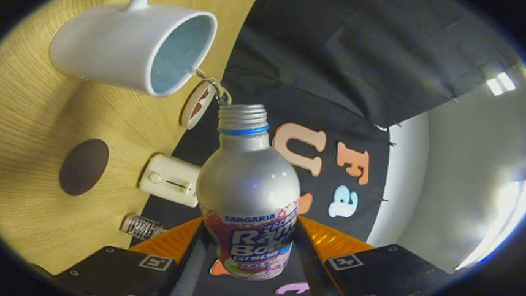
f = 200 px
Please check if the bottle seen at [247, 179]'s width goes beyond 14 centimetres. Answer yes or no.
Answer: no
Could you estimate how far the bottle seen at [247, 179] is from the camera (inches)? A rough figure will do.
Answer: Estimated at 4 inches.
